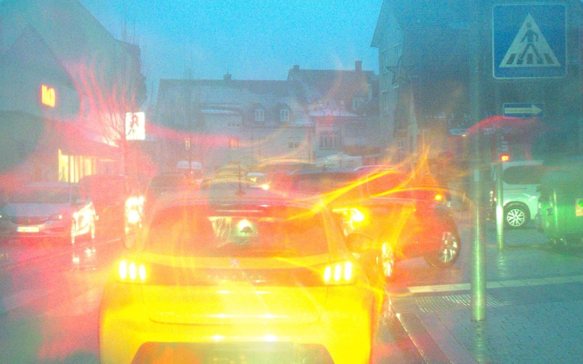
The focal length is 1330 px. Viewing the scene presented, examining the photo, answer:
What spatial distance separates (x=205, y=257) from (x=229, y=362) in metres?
0.62

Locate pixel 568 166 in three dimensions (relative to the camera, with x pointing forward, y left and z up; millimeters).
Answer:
(24523, -5103, 292)

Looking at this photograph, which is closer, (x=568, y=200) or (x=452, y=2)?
(x=452, y=2)

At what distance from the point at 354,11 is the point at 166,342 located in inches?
254

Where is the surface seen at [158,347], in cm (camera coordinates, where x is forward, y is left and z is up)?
(767, 77, -95)

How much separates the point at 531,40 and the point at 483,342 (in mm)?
3140

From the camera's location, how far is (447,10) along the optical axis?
13448 mm

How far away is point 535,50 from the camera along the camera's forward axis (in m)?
13.3

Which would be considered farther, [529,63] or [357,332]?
[529,63]

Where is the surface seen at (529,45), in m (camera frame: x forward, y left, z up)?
(13.31, -2.38, 1.36)

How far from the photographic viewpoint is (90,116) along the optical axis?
5236 centimetres

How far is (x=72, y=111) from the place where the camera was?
158 ft

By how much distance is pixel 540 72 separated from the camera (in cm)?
1330

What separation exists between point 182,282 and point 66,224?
75.9 feet

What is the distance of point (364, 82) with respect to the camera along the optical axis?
1319 cm

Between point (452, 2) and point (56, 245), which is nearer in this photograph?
point (452, 2)

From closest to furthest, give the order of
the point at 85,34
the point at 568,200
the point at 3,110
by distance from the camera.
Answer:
the point at 568,200 → the point at 3,110 → the point at 85,34

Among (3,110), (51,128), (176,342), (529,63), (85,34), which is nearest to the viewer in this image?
(176,342)

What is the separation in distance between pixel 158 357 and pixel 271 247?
0.90m

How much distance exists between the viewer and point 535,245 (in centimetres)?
2560

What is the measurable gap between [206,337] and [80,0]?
70.8 metres

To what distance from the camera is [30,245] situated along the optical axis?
1190 inches

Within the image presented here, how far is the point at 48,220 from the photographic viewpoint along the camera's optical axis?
99.2ft
